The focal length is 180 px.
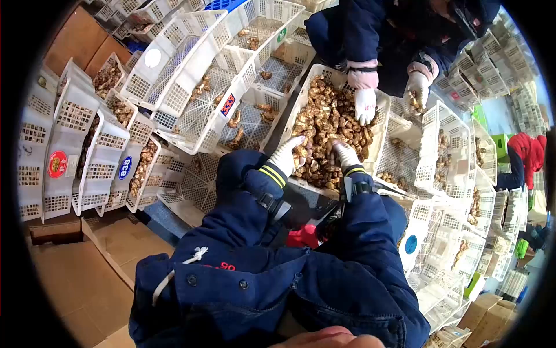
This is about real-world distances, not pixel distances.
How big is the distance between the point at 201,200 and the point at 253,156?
0.583 metres

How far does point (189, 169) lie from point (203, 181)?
12.4 centimetres

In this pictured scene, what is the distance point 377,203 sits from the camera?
396mm

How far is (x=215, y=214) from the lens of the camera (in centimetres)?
35.8

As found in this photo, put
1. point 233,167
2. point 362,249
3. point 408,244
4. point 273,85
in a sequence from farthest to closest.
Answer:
point 273,85 > point 408,244 > point 233,167 > point 362,249

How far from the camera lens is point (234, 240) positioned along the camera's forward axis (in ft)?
1.096

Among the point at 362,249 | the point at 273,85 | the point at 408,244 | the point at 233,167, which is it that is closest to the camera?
the point at 362,249

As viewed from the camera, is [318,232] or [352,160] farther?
[318,232]

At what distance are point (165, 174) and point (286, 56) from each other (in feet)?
3.148

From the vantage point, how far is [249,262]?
238mm

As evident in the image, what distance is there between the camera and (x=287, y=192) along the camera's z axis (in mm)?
911

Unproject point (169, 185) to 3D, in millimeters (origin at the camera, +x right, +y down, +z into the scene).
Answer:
(-670, 77, 845)

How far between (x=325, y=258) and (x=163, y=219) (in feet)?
3.382

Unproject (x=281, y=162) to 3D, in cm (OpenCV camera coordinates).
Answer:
(-1.6, -2.3, 43.7)

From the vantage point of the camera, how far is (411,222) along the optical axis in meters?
0.689

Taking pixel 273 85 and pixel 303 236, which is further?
pixel 273 85

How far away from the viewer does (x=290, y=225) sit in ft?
2.985

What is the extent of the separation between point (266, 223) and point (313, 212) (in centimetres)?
53.0

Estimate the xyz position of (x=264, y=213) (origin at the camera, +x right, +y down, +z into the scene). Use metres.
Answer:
(-0.053, 0.097, 0.405)

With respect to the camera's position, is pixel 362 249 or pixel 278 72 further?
pixel 278 72

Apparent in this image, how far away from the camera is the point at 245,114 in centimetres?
92.4

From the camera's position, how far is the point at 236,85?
23.63 inches

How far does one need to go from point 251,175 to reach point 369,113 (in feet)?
1.615
